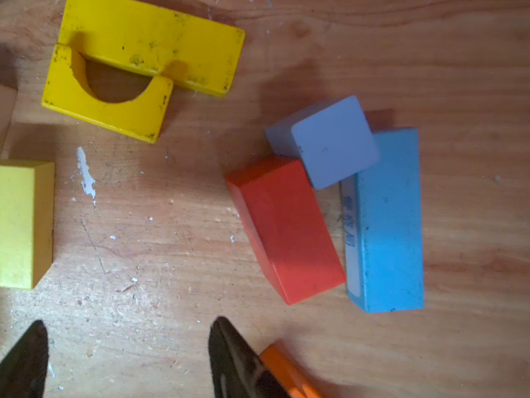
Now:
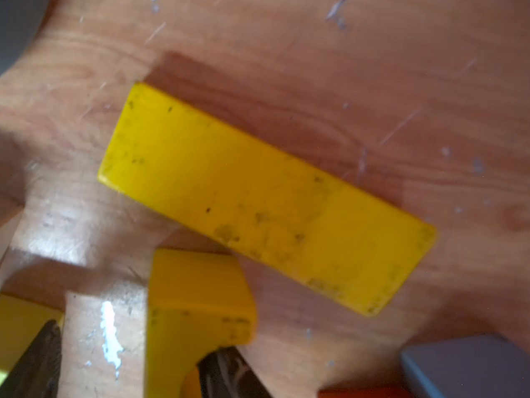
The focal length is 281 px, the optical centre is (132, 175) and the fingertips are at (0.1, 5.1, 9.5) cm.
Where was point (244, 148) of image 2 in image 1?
[134, 6]
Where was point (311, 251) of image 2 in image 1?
[183, 59]
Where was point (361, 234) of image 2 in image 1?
[206, 41]
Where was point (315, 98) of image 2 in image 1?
out of view
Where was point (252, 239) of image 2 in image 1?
[150, 59]
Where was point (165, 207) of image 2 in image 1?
[99, 52]
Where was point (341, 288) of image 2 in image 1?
[206, 78]
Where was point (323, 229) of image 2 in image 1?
[186, 43]
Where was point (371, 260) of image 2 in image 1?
[216, 56]
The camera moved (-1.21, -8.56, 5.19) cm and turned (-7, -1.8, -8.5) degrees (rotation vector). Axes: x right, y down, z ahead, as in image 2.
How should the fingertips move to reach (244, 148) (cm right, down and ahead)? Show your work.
In image 1: (134, 6)
Lens distortion: small, but non-square pixels can throw off triangulation
Estimated depth ≈ 7.6 cm
Right of the camera = (x - centre x) × depth / focal length = (244 - 132) × 7.6 / 281 = 3.0 cm
Down from the camera = (y - centre y) × depth / focal length = (148 - 175) × 7.6 / 281 = -0.7 cm
From the fingertips = (right, down, depth) - fingertips = (3.0, -0.7, 7.6) - (0.1, 5.1, 9.5) = (2.9, -5.8, -1.9) cm
Between the fingers? no
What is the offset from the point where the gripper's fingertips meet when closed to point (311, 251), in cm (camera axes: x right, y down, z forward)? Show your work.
In image 1: (183, 59)
Lens distortion: small, but non-square pixels can throw off triangulation
Estimated depth ≈ 7.9 cm
Right of the camera ≈ 5.1 cm
Down from the camera ≈ 2.0 cm
From the fingertips = (right, down, depth) - fingertips = (5.1, 2.0, 7.9) - (0.1, 5.1, 9.5) = (5.0, -3.1, -1.6) cm
Between the fingers? no
